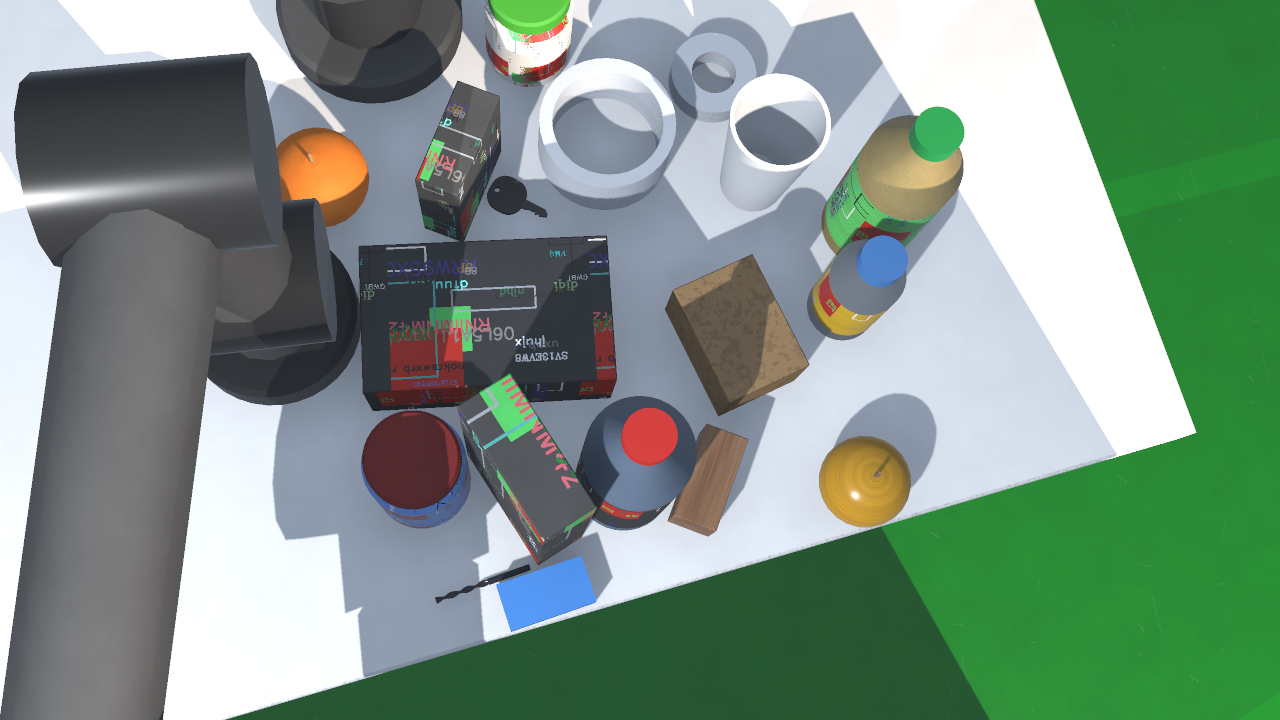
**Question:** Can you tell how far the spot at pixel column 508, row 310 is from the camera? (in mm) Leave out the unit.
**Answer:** 878

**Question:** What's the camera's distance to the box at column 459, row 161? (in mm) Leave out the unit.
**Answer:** 862

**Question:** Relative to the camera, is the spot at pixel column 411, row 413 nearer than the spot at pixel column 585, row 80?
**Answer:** Yep

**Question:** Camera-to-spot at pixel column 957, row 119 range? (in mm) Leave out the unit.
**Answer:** 812

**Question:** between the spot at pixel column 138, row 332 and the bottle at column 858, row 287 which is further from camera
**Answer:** bottle at column 858, row 287

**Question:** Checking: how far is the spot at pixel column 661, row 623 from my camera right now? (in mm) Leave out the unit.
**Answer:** 1514

